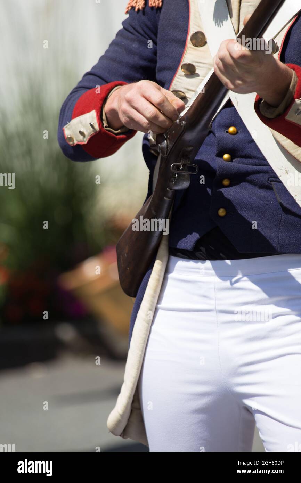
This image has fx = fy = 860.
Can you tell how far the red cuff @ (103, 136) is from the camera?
1.66 m
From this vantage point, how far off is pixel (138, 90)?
1.45 m
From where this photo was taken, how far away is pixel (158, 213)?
1.61 m
